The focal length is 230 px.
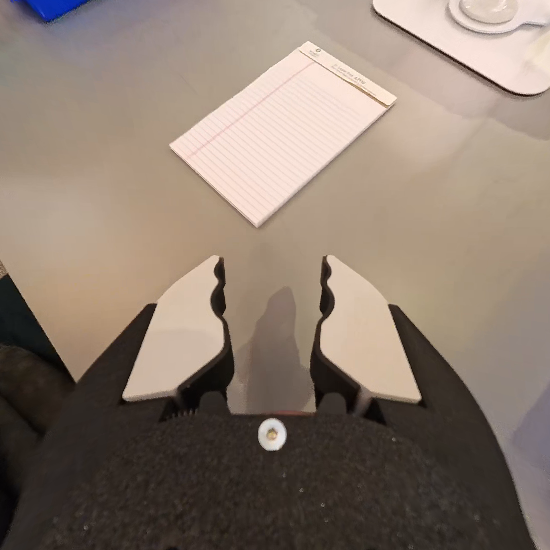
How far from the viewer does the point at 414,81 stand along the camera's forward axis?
0.824 feet

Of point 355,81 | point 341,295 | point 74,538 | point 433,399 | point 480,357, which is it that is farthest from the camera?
point 355,81

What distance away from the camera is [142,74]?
0.26 m

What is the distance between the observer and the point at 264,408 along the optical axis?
169 millimetres

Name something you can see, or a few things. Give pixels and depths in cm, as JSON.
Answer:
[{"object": "white lined notepad", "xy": [282, 131], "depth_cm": 23.6}, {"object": "round disc", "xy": [488, 10], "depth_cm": 26.2}, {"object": "blue bin", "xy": [50, 9], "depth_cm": 27.8}]

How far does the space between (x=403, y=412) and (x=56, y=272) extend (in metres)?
0.27

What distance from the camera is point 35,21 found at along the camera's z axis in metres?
0.29

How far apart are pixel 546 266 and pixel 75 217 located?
1.360ft

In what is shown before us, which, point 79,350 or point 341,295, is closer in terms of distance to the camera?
point 341,295

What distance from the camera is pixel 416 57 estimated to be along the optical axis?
10.27 inches

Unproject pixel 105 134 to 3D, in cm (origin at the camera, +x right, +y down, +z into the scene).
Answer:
(-17.7, -14.7, 24.2)

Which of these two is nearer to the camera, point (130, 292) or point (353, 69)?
point (130, 292)

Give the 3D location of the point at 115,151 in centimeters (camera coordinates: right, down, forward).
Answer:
(-16.3, -12.6, 23.5)

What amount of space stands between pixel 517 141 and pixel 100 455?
1.209 feet

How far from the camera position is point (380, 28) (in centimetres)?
27.6

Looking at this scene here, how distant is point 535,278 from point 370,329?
21.1 centimetres

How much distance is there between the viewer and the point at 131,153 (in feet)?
0.77

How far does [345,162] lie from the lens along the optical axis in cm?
22.5
